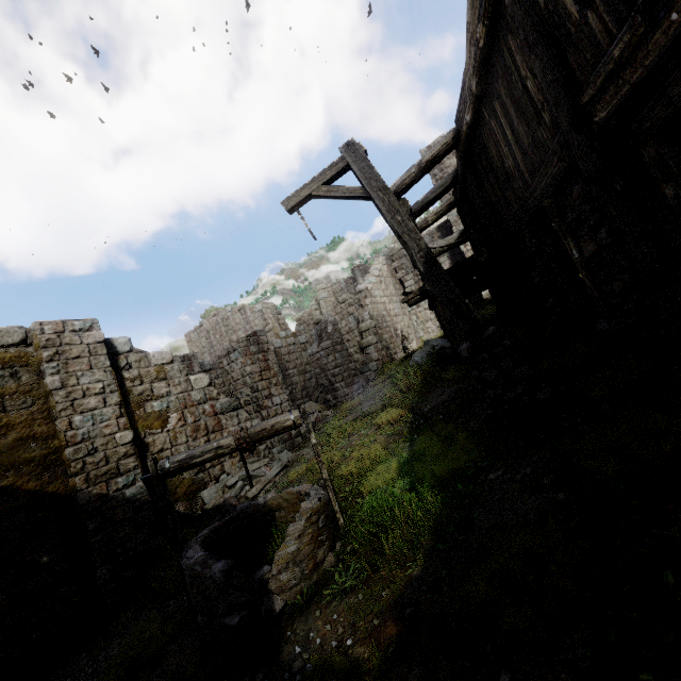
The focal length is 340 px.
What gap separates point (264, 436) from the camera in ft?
15.7

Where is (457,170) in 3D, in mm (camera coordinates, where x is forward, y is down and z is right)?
(10703, -5335, 3662)

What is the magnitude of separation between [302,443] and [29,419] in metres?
7.46

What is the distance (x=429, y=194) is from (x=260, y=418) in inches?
369

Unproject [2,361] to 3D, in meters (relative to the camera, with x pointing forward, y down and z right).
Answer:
(7.45, 0.45, -7.39)

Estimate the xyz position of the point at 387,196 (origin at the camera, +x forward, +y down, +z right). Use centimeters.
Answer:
(512, -217, 71)

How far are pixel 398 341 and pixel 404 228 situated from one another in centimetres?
1700

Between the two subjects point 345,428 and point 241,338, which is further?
point 241,338

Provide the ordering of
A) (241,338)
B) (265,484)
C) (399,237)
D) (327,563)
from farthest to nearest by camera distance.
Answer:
(241,338)
(265,484)
(399,237)
(327,563)

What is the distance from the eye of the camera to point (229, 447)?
15.3 ft

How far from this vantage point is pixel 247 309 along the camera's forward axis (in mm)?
27516

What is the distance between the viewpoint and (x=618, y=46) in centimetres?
293

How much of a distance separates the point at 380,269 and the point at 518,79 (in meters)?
18.5

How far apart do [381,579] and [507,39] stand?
6.95 meters

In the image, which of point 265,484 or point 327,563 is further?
point 265,484

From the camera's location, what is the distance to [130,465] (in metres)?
8.27

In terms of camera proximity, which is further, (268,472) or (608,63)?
(268,472)

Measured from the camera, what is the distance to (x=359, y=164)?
17.2 ft

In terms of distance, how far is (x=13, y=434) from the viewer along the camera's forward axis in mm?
7168

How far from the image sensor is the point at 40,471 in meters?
7.28

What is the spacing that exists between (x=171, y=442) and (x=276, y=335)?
54.4 feet

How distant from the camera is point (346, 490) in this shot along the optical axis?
582 cm

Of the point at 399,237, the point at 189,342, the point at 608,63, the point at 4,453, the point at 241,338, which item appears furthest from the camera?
the point at 189,342
